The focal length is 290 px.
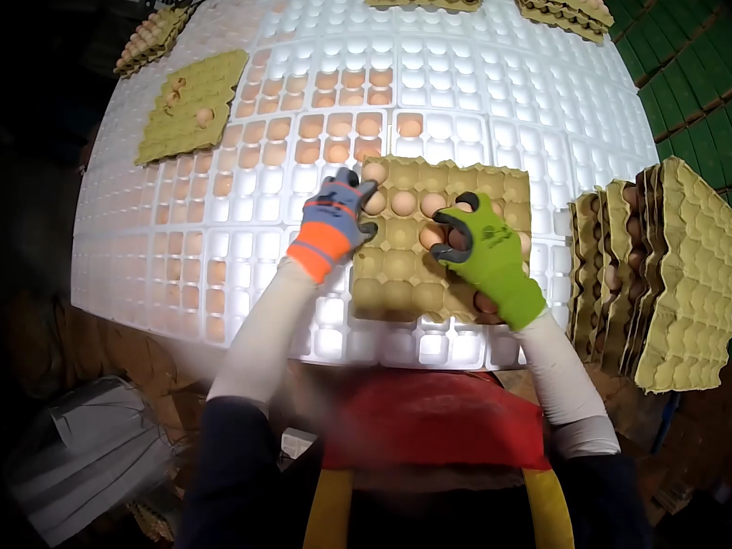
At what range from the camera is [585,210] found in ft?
1.265

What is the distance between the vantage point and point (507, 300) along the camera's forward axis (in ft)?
0.954

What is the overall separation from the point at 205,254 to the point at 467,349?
21.12 inches

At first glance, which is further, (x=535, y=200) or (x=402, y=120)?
(x=402, y=120)

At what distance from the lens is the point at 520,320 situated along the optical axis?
0.287 meters

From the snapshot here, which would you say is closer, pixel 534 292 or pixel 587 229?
pixel 534 292

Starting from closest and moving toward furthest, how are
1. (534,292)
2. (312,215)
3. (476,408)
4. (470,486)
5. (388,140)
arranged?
1. (470,486)
2. (476,408)
3. (534,292)
4. (312,215)
5. (388,140)

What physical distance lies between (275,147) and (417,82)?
320mm

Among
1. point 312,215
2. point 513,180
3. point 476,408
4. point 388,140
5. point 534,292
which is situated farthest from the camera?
point 388,140

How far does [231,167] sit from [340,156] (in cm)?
23.2

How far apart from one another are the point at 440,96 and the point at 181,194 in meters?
0.596

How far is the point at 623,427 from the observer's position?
0.995 meters

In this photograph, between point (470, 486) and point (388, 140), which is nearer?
point (470, 486)

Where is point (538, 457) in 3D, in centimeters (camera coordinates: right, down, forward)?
(15.1, 16.4, 18.2)

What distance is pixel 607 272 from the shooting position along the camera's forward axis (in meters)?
0.324

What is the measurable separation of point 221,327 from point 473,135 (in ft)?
2.072

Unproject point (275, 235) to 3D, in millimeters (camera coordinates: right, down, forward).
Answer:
(-168, -71, 510)

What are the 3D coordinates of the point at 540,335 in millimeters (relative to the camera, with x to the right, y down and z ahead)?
(196, 69, 277)

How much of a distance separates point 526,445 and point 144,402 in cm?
227.8

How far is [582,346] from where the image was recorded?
378mm

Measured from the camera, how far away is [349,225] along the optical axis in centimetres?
36.9

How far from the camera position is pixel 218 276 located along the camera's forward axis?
20.59 inches

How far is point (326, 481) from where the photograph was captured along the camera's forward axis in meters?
0.186
